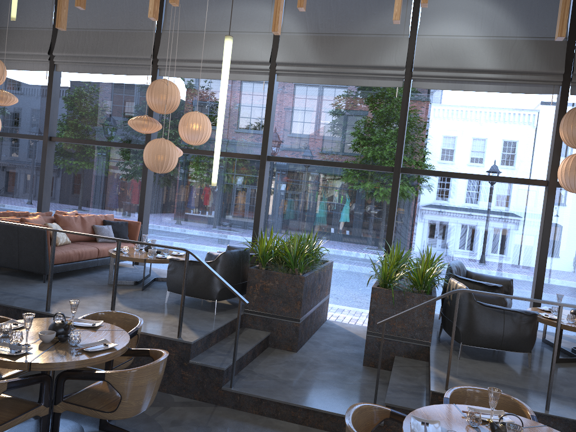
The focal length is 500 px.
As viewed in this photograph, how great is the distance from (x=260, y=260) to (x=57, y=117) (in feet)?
17.8

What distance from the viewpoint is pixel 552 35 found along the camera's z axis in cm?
671

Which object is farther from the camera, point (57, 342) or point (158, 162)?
point (158, 162)

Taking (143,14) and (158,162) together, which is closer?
(158,162)

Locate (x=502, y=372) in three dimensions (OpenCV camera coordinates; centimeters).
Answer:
(205, 149, 477)

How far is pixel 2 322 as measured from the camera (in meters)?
4.16

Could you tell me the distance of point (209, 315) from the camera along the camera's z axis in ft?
18.6

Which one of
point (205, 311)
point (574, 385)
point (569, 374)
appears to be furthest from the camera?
point (205, 311)

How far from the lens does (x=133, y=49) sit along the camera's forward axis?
27.5 feet

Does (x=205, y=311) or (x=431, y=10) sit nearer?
(x=205, y=311)

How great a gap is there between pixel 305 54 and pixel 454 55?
7.13 feet

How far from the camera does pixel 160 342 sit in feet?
15.6

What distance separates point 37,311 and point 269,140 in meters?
4.14

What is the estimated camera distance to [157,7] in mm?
5279

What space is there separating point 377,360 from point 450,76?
13.4 ft

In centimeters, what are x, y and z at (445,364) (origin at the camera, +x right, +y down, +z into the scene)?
(152, 143, 481)

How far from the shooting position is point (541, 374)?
4.82 meters

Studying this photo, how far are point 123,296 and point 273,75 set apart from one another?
13.1ft

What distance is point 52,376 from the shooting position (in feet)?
12.2

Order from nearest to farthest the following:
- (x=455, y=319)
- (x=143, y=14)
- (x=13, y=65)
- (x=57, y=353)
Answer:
1. (x=57, y=353)
2. (x=455, y=319)
3. (x=143, y=14)
4. (x=13, y=65)

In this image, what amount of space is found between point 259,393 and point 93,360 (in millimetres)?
1671

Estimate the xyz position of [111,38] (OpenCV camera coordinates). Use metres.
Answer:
(-3.03, -3.04, 8.54)

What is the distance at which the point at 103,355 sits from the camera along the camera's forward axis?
348 centimetres
